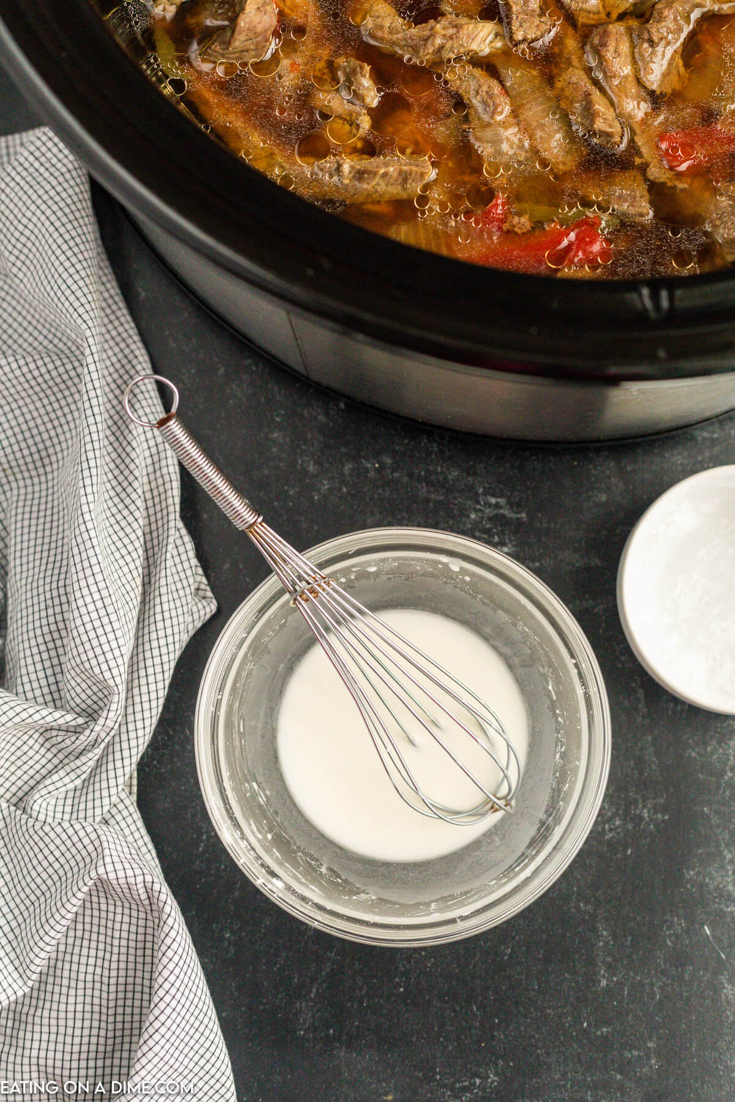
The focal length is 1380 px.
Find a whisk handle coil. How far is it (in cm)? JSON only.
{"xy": [196, 458], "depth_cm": 41.6}
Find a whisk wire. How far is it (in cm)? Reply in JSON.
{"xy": [365, 650], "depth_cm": 50.9}
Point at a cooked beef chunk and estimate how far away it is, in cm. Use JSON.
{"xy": [628, 95], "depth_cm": 41.8}
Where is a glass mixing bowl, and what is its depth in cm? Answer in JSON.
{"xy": [460, 872], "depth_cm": 50.5}
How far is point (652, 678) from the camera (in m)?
0.508
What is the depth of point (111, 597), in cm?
49.1
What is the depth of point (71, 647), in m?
0.488
